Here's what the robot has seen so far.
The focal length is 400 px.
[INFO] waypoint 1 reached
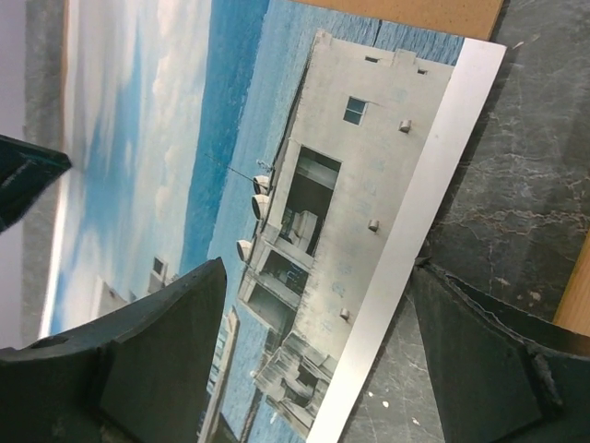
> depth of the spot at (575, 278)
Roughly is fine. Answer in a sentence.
From the lens, the spot at (575, 278) is about 103 millimetres away.
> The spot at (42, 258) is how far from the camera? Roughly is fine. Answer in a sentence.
The camera is separated from the spot at (42, 258) by 384 millimetres.
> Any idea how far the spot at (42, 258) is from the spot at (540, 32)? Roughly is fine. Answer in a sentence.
The real-world distance between the spot at (42, 258) and the spot at (540, 32) is approximately 418 millimetres.
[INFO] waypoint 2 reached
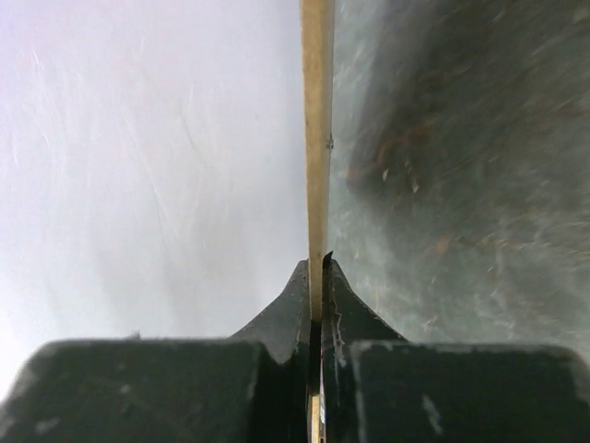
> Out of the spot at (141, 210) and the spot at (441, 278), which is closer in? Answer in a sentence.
Comparing the spot at (141, 210) and the spot at (441, 278), the smaller distance from the camera belongs to the spot at (441, 278).
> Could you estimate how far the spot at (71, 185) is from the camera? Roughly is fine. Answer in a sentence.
Measured from the camera, the spot at (71, 185) is 531 millimetres away.
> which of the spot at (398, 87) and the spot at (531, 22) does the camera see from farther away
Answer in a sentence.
Of the spot at (398, 87) and the spot at (531, 22), the more distant from the viewpoint is the spot at (398, 87).
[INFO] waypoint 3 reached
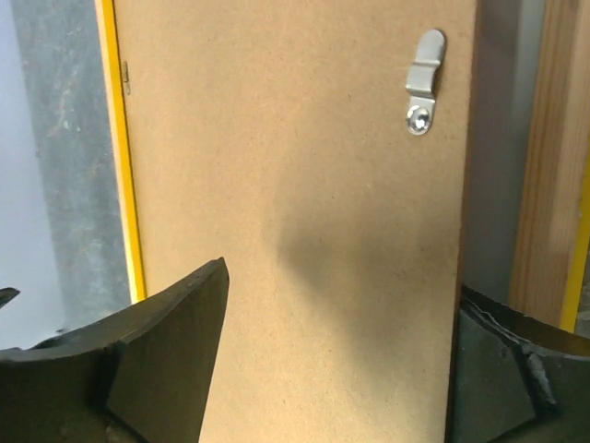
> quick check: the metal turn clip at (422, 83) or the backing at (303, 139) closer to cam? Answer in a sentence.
From the camera's viewpoint, the closer of the metal turn clip at (422, 83) and the backing at (303, 139) is the metal turn clip.
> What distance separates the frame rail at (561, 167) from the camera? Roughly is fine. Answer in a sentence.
The depth at the frame rail at (561, 167) is 115 millimetres.
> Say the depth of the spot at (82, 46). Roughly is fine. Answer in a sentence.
The depth of the spot at (82, 46) is 408 millimetres.
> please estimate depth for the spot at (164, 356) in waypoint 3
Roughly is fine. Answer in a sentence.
The spot at (164, 356) in waypoint 3 lies at roughly 92 millimetres from the camera.
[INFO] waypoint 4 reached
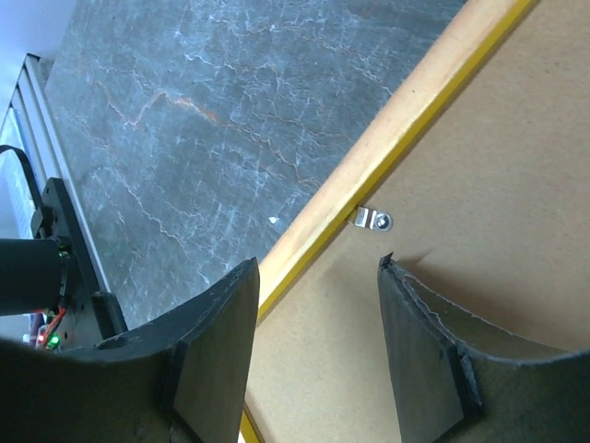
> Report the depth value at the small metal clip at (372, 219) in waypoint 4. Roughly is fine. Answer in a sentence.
Seen from the camera, the small metal clip at (372, 219) in waypoint 4 lies at a depth of 158 millimetres.
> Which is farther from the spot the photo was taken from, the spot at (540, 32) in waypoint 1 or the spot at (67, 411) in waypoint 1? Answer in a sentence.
Between the spot at (540, 32) in waypoint 1 and the spot at (67, 411) in waypoint 1, the object deeper in the scene is the spot at (540, 32) in waypoint 1.
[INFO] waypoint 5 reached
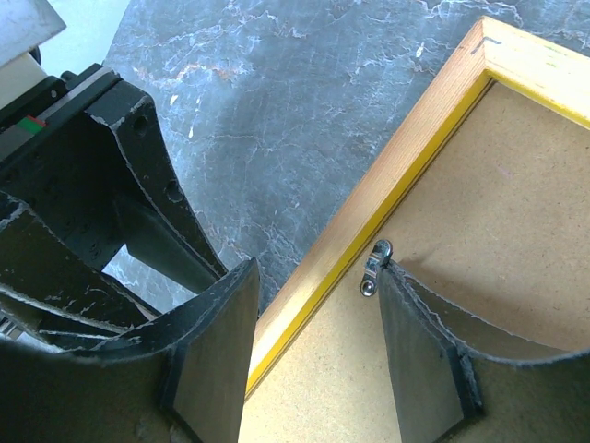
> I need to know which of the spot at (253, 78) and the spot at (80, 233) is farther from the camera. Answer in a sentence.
Between the spot at (253, 78) and the spot at (80, 233), the more distant from the lens is the spot at (253, 78).
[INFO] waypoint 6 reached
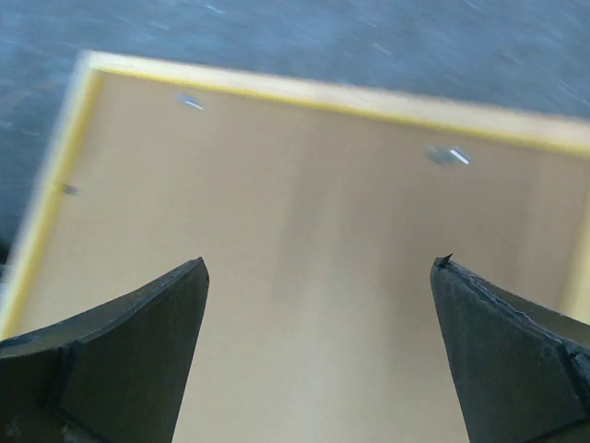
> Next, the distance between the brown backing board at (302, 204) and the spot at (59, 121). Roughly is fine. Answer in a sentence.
Taking depth into account, the brown backing board at (302, 204) and the spot at (59, 121) are 284 millimetres apart.
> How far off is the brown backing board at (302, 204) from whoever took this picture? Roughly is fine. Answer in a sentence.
Measured from the camera, the brown backing board at (302, 204) is 288 millimetres away.
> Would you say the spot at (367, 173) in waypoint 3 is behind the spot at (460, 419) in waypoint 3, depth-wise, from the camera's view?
yep
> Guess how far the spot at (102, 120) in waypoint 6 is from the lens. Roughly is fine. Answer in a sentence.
From where the picture was taken, the spot at (102, 120) in waypoint 6 is about 386 millimetres away.
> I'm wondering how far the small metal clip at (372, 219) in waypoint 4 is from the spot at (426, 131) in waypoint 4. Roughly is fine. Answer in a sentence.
The Euclidean distance from the spot at (426, 131) in waypoint 4 to the small metal clip at (372, 219) in waypoint 4 measures 39 millimetres.
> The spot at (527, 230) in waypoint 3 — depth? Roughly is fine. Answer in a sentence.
The estimated depth of the spot at (527, 230) in waypoint 3 from the camera is 124 millimetres.
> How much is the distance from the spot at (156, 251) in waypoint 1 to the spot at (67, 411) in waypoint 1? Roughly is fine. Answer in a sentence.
From the spot at (156, 251) in waypoint 1 to the spot at (67, 411) in waypoint 1 it is 203 millimetres.
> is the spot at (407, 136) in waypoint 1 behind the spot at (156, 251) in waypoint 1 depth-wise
nope
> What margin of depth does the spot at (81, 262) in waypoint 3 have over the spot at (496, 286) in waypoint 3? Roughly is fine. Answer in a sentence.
Compared with the spot at (496, 286) in waypoint 3, the spot at (81, 262) in waypoint 3 is farther from the lens by 423 millimetres.
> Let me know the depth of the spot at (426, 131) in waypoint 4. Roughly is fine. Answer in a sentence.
The spot at (426, 131) in waypoint 4 appears at a camera distance of 144 millimetres.
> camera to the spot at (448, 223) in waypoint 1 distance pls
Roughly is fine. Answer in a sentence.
The spot at (448, 223) in waypoint 1 sits 141 millimetres from the camera.
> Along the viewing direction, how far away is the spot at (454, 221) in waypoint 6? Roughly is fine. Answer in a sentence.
From where the picture was taken, the spot at (454, 221) in waypoint 6 is about 244 millimetres away.
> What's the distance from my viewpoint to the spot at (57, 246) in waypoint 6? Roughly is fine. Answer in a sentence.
The depth at the spot at (57, 246) in waypoint 6 is 382 millimetres.
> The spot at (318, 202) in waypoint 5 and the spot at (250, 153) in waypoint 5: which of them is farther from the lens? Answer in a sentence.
Between the spot at (318, 202) in waypoint 5 and the spot at (250, 153) in waypoint 5, the one lying at greater depth is the spot at (250, 153) in waypoint 5.
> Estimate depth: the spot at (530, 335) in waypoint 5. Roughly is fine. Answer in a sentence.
From the lens, the spot at (530, 335) in waypoint 5 is about 117 millimetres away.
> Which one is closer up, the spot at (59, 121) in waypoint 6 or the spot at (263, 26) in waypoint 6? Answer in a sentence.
Of the spot at (59, 121) in waypoint 6 and the spot at (263, 26) in waypoint 6, the shallower in depth is the spot at (263, 26) in waypoint 6.
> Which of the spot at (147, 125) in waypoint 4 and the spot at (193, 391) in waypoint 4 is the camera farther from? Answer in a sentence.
Of the spot at (147, 125) in waypoint 4 and the spot at (193, 391) in waypoint 4, the camera is farther from the spot at (147, 125) in waypoint 4.
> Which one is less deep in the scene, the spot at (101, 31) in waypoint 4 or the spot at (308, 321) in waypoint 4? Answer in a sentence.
Of the spot at (308, 321) in waypoint 4 and the spot at (101, 31) in waypoint 4, the one nearer the lens is the spot at (308, 321) in waypoint 4.
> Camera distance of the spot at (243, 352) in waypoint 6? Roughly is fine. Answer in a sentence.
Seen from the camera, the spot at (243, 352) in waypoint 6 lies at a depth of 288 millimetres.
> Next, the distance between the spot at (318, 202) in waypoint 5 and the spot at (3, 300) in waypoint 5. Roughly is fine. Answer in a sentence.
Measured in 3D, the distance from the spot at (318, 202) in waypoint 5 to the spot at (3, 300) in waypoint 5 is 129 millimetres.
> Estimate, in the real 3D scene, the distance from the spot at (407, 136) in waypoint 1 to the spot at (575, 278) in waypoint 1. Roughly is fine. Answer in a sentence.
A string stretched from the spot at (407, 136) in waypoint 1 to the spot at (575, 278) in waypoint 1 would measure 73 millimetres.
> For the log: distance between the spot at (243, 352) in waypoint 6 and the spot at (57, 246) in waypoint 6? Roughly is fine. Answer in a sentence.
The straight-line distance between the spot at (243, 352) in waypoint 6 and the spot at (57, 246) in waypoint 6 is 217 millimetres.
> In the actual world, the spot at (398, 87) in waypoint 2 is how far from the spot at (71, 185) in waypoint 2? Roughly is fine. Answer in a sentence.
Between the spot at (398, 87) in waypoint 2 and the spot at (71, 185) in waypoint 2, the distance is 428 millimetres.
